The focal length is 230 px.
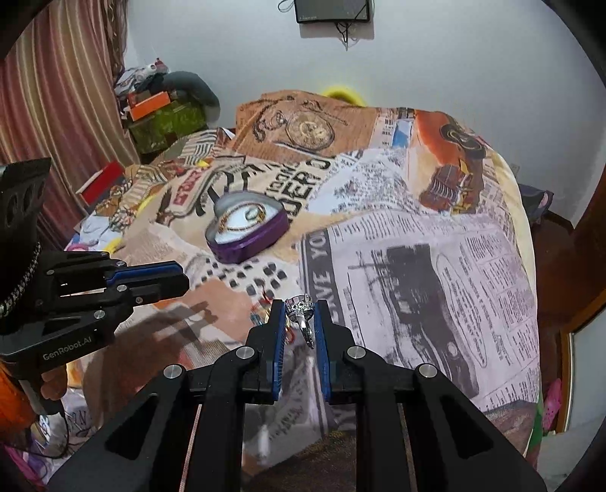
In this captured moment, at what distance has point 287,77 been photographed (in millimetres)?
1167

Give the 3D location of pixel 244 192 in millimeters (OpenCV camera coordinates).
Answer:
(-72, -81, 315)

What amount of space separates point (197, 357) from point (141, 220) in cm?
37.9

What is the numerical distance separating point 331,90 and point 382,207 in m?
1.281

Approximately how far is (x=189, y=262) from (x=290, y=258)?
0.461 ft

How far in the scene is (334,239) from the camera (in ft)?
0.758

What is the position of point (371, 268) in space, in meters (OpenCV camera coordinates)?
(0.073, 0.017, 0.216)

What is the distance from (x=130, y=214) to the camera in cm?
66.2

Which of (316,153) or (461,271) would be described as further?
(316,153)

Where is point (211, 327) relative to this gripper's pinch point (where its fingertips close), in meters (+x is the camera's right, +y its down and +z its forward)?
(-0.070, 0.028, 0.048)

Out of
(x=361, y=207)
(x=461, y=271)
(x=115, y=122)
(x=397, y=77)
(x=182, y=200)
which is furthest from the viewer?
(x=115, y=122)

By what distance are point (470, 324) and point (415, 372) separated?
0.174 meters

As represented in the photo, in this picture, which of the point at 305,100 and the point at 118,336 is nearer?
the point at 118,336

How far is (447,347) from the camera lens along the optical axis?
0.156 metres

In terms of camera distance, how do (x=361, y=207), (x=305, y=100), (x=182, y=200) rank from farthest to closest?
(x=305, y=100)
(x=182, y=200)
(x=361, y=207)

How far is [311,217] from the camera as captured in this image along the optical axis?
1.004 feet

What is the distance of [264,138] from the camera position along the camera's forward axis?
549 millimetres

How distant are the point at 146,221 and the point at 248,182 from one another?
0.732 feet

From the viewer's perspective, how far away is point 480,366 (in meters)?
0.139

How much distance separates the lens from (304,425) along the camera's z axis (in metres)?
0.110

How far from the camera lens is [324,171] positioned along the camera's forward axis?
368mm

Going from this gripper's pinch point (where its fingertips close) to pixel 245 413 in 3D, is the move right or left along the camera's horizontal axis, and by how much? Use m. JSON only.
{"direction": "left", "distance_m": 0.032}

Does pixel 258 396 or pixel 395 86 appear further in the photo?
pixel 395 86

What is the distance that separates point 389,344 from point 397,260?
9.2 centimetres

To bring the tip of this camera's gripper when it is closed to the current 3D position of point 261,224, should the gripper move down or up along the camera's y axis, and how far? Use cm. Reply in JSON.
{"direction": "up", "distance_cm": 6.5}

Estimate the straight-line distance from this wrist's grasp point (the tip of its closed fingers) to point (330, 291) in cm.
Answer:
7.7

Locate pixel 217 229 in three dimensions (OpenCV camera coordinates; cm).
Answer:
(-9.9, -2.7, 28.6)
